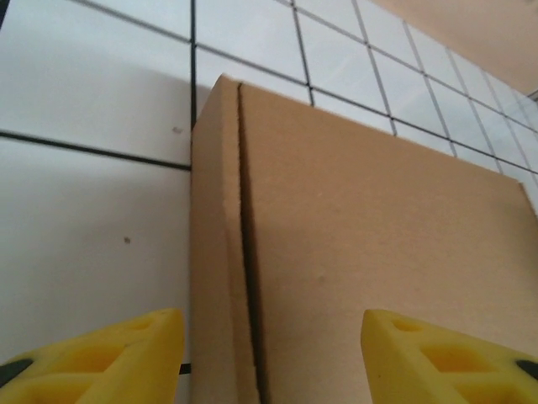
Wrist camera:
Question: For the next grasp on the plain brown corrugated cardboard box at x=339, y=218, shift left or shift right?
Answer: right

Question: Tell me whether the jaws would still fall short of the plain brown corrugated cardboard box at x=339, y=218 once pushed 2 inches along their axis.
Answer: yes

